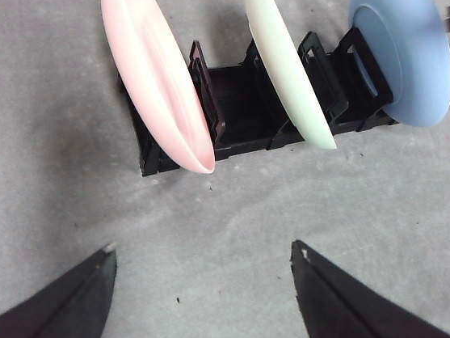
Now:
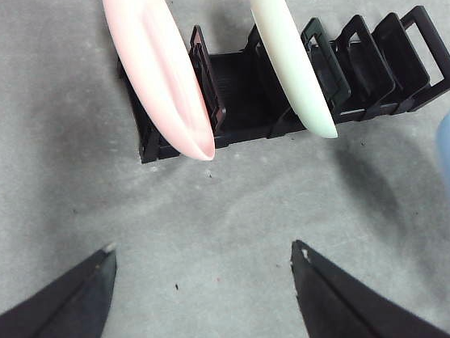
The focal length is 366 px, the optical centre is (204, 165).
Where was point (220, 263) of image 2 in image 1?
[222, 275]
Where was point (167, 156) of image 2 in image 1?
[167, 169]
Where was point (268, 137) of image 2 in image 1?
[268, 148]
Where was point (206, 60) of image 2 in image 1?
[205, 74]
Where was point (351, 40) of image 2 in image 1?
[349, 52]
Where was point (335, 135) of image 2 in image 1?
[334, 146]
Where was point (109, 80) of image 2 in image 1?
[109, 94]
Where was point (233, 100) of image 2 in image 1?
[233, 113]
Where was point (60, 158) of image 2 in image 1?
[62, 173]
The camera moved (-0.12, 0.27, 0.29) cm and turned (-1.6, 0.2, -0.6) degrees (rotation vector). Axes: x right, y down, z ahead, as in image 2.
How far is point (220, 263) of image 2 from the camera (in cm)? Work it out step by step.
In image 1: (222, 275)
Lens distortion: small
Without the rotation = (222, 275) rotated by (1.6, -0.2, 0.6) degrees = (219, 264)
Parallax in x = 219 - 220 = -1 px, too small to triangulate
Estimated depth ~ 38.1 cm
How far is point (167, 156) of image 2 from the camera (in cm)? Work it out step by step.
In image 1: (167, 169)
Lens distortion: small
Without the rotation = (167, 169) rotated by (1.6, -0.2, 0.6) degrees = (166, 158)
Parallax in y = 158 - 156 = 2 px, too small to triangulate
Estimated depth ~ 40.2 cm
